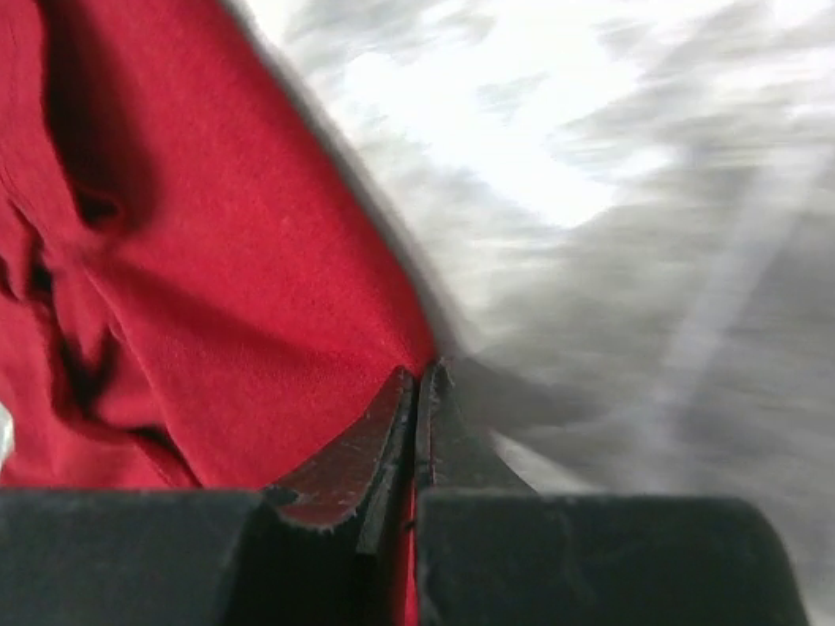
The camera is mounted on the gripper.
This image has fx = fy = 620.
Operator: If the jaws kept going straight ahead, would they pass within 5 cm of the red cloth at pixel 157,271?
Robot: no
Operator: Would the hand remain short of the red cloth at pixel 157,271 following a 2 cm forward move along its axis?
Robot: yes
